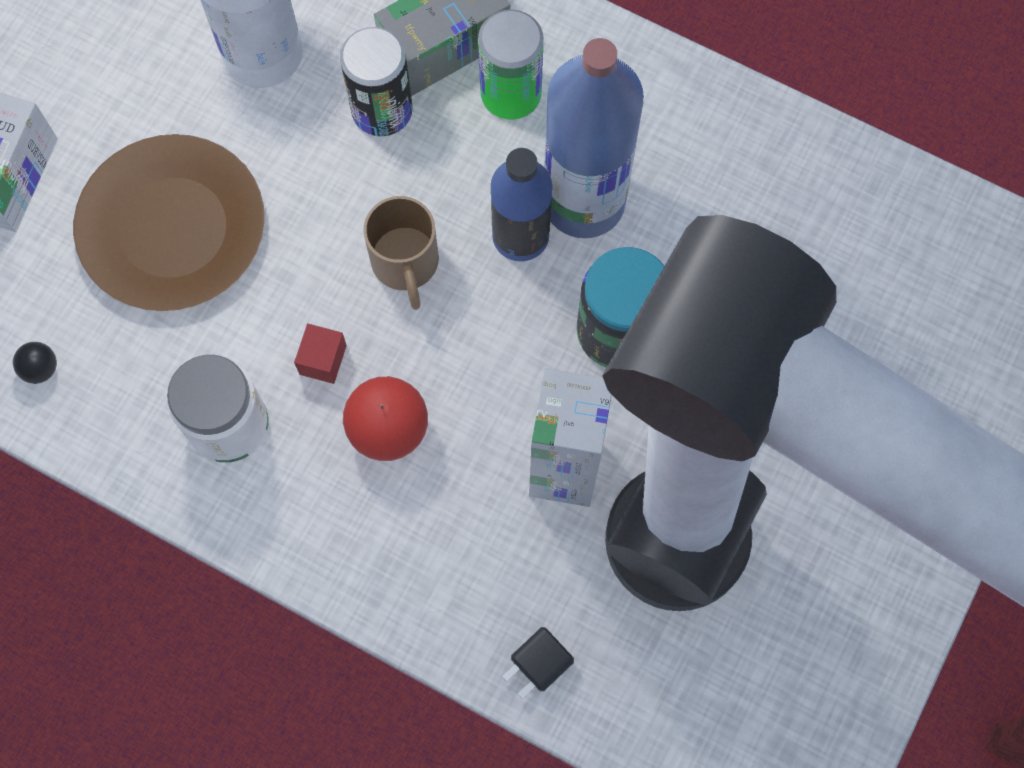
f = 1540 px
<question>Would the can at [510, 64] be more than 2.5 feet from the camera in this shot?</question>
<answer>Yes</answer>
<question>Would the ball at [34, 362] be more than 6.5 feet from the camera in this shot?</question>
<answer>No</answer>
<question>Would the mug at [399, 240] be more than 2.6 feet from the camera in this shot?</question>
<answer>Yes</answer>
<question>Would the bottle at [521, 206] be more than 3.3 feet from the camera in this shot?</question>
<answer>Yes</answer>
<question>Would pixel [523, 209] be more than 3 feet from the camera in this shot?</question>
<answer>Yes</answer>
